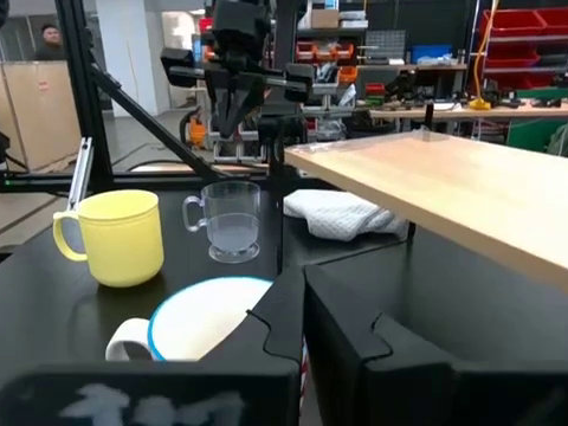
How far are you from the white mug @ (204, 322)? Measure from the fingertips. Give it in metres.

0.129 m

